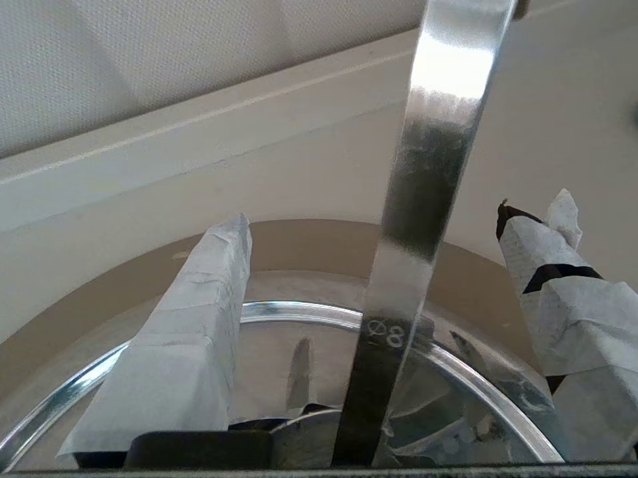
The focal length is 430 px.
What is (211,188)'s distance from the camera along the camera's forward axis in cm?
19.8

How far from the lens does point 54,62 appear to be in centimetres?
19.0

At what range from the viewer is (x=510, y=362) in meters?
0.144

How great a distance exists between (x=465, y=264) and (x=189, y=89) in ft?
0.508

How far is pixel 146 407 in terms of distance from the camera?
2.55 inches

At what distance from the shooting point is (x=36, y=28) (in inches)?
7.04

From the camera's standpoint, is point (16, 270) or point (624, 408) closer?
point (624, 408)

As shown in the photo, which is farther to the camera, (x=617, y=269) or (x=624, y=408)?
(x=617, y=269)

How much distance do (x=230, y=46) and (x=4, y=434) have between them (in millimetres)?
180

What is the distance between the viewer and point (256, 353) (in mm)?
159

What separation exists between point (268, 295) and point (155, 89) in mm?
121

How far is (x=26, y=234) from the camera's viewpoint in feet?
0.661

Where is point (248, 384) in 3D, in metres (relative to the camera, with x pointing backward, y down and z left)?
(-0.155, 0.052, 0.025)

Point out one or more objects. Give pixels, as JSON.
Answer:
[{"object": "handle", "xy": [428, 198]}]

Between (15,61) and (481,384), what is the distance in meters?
0.224

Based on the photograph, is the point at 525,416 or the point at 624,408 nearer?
the point at 624,408

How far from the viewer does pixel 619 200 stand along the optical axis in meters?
0.169

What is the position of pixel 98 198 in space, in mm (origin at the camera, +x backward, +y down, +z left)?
(-205, -19, 103)
